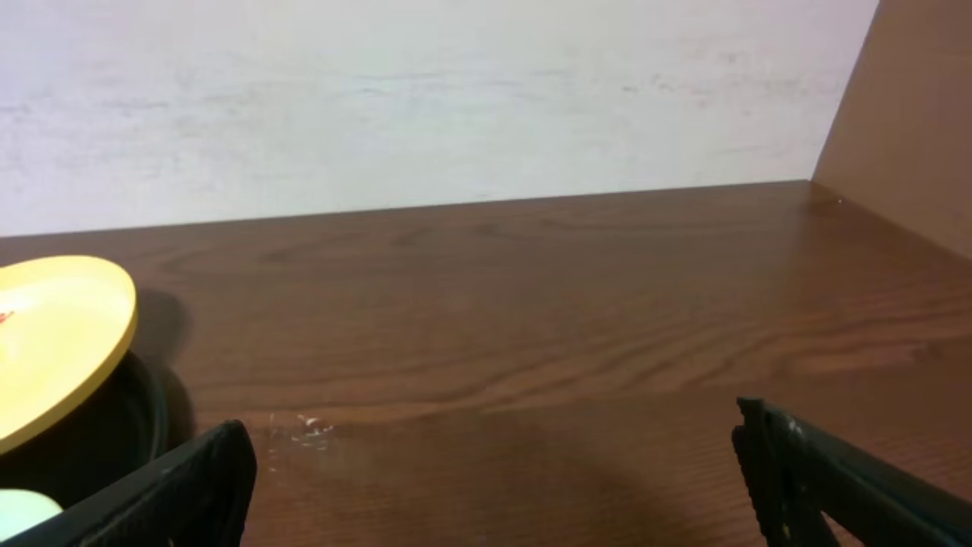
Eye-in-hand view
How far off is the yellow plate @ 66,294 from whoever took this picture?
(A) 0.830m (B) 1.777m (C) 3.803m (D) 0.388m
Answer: D
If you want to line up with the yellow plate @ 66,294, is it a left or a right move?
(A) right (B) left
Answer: B
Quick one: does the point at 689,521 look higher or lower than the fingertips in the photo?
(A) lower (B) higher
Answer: A
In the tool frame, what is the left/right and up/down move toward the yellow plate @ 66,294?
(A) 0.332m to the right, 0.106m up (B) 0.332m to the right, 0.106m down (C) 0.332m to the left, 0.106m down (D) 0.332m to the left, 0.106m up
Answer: C
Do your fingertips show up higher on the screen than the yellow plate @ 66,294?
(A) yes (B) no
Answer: B
